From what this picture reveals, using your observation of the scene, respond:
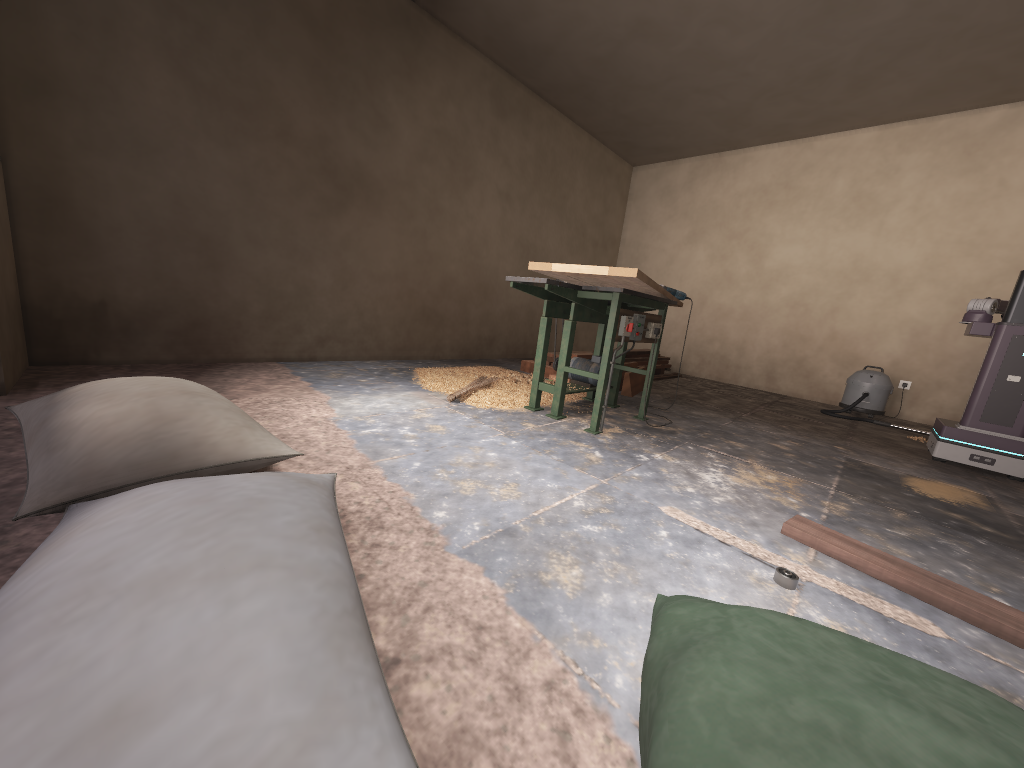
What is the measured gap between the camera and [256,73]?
8.049 ft

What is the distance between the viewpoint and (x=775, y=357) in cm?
461.5

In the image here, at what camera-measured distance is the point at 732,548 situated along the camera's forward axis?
45.86 inches

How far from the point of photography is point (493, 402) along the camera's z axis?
247.1 centimetres

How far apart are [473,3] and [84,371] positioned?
366.3 centimetres

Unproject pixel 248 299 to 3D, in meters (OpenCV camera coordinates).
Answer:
(-1.875, -0.601, 2.697)

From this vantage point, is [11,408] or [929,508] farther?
[929,508]

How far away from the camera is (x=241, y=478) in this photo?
2.504ft

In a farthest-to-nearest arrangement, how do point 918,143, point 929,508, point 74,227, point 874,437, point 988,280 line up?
point 918,143 → point 988,280 → point 874,437 → point 74,227 → point 929,508

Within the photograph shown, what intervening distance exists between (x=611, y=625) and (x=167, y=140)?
3307 millimetres

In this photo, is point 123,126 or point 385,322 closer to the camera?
point 123,126

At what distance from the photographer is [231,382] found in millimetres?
2235

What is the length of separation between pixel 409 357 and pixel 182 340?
169.4cm

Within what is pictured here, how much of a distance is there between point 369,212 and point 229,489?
3.015 m

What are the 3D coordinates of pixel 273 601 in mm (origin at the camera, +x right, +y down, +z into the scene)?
(-307, 280, 489)

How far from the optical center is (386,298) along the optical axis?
3.424 meters

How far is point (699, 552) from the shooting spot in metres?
1.122

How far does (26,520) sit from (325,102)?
3014 millimetres

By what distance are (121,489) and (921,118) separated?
6.292 m

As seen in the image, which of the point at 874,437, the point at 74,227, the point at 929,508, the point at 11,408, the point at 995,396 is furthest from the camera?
the point at 874,437

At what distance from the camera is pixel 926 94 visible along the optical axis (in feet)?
10.958

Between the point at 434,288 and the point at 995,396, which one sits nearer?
the point at 995,396

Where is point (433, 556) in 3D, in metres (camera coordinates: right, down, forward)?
(-0.199, 0.437, 0.960)
